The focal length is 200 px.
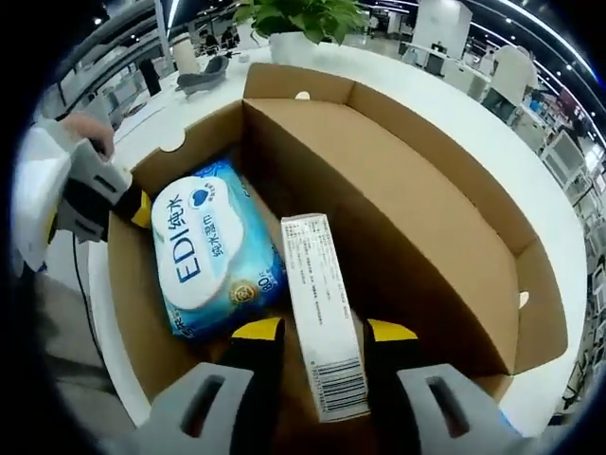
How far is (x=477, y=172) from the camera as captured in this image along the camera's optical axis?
15.0 cm

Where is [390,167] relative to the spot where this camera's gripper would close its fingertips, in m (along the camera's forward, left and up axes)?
(0.001, -0.039, 0.100)

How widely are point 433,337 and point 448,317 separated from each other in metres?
0.03

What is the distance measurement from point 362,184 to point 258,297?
92 millimetres

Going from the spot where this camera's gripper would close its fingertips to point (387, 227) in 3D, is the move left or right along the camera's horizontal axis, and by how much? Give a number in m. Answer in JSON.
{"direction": "right", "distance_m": 0.021}

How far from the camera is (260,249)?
123 millimetres

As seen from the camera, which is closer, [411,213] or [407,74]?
[411,213]

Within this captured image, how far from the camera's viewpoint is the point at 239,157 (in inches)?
7.45

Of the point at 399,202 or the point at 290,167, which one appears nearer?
the point at 399,202

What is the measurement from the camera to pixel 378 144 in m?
0.15

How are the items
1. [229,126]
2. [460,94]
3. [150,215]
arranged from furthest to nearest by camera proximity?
1. [460,94]
2. [229,126]
3. [150,215]

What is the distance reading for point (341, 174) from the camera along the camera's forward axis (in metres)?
0.10

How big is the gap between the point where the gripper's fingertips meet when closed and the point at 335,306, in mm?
40

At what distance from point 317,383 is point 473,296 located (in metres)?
0.09

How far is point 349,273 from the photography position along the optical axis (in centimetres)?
14.1

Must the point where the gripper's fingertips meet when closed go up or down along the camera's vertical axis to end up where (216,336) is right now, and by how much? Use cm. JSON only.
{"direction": "down", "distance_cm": 2.9}

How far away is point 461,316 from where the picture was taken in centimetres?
7.1

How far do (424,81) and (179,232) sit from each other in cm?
77.7

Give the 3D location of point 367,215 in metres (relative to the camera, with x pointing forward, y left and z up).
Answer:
(0.098, -0.025, 0.008)

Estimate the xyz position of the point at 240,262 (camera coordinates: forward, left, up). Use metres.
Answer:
(0.113, 0.047, -0.018)

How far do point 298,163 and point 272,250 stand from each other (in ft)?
0.20

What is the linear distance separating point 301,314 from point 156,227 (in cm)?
12.7

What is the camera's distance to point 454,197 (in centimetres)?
14.7

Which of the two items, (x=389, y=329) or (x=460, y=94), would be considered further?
(x=460, y=94)

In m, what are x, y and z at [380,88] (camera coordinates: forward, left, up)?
(0.368, -0.147, 0.339)

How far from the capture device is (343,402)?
7.0cm

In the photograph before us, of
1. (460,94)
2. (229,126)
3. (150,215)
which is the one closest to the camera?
(150,215)
